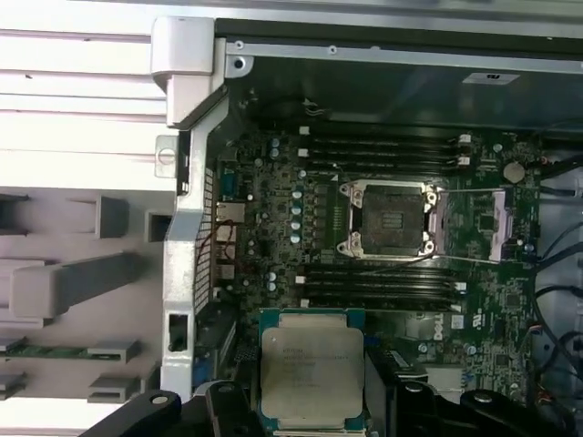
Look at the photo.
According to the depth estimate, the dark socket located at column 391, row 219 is 34.2 cm from the camera.
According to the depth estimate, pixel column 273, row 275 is 33.5 cm from the camera.
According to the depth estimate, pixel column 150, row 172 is 35.7 cm from the camera.
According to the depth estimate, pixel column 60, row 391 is 35.3 cm from the camera.
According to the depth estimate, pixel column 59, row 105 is 35.6 cm from the camera.
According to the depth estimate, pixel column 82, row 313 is 35.2 cm from the camera.
